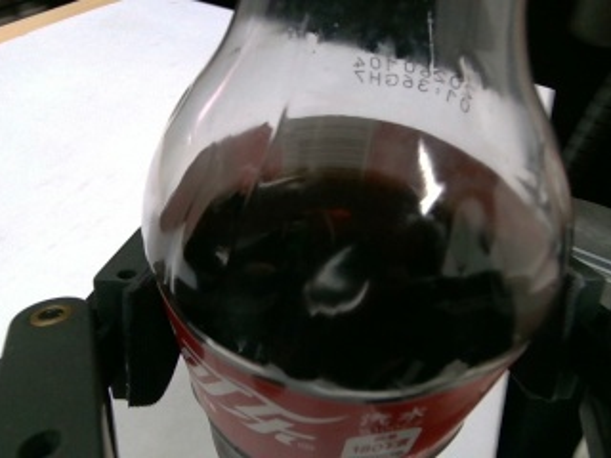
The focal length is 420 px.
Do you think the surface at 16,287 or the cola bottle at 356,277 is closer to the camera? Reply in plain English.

Looking at the surface at 16,287 and the cola bottle at 356,277, what sits nearer the lens is the cola bottle at 356,277.

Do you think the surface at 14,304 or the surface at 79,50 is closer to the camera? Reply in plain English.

Looking at the surface at 14,304 and the surface at 79,50, what sits nearer the lens is the surface at 14,304.

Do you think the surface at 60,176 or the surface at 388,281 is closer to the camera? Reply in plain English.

Looking at the surface at 60,176 and the surface at 388,281, what sits nearer the lens is the surface at 388,281.

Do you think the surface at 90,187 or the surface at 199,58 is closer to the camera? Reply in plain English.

Looking at the surface at 90,187 and the surface at 199,58, what sits nearer the lens is the surface at 90,187.

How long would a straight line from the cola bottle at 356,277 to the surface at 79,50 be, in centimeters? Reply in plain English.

The distance from the cola bottle at 356,277 to the surface at 79,50 is 45.8 centimetres.

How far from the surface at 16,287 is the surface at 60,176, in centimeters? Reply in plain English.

The real-world distance between the surface at 60,176 and the surface at 16,287 is approximately 9.2 centimetres.

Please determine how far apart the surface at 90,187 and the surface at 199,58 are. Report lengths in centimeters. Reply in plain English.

The surface at 90,187 and the surface at 199,58 sit about 20.8 centimetres from each other.

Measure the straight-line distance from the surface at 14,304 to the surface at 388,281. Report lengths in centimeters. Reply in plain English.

The vector from the surface at 14,304 to the surface at 388,281 has a length of 21.9 centimetres.

